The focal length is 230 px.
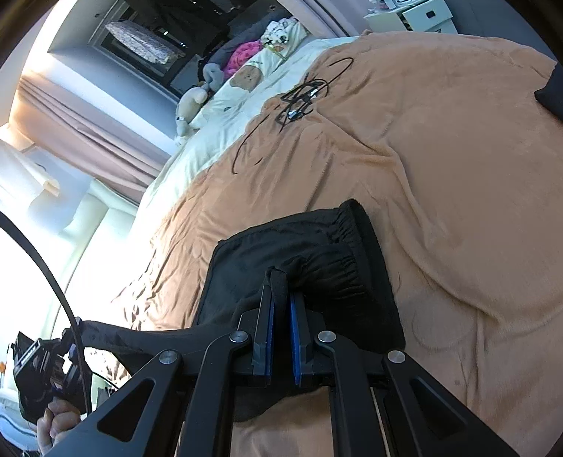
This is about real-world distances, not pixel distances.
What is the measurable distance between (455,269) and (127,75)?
8.204 feet

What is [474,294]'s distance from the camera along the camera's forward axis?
0.431 feet

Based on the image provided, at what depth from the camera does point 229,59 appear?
4.088 feet

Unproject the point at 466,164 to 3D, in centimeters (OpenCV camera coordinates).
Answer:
(19.8, -7.0, 18.6)

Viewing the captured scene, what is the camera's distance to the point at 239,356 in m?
0.069

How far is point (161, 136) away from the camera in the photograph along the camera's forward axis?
1.497 metres

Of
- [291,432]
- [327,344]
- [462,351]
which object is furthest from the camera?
[291,432]

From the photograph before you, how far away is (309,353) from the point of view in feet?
0.228

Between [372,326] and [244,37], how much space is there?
1.724 meters

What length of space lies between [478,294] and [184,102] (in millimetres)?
1677

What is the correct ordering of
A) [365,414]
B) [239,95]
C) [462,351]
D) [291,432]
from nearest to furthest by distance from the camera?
[365,414] < [462,351] < [291,432] < [239,95]

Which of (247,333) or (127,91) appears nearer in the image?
(247,333)

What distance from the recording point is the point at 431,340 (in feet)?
0.471

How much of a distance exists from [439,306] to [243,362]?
168 millimetres

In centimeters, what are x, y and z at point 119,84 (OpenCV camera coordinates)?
(-132.4, -119.1, 131.0)

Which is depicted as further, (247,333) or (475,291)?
(475,291)

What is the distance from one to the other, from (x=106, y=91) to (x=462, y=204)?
1.995m

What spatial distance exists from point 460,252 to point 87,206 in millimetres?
2001

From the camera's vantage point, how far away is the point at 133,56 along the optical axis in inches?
60.08

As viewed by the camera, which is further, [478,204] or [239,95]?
[239,95]

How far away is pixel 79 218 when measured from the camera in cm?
122.0

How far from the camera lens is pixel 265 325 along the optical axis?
8.2 centimetres

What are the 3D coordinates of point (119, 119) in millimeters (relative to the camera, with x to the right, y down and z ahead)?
(-1202, -815, 1296)
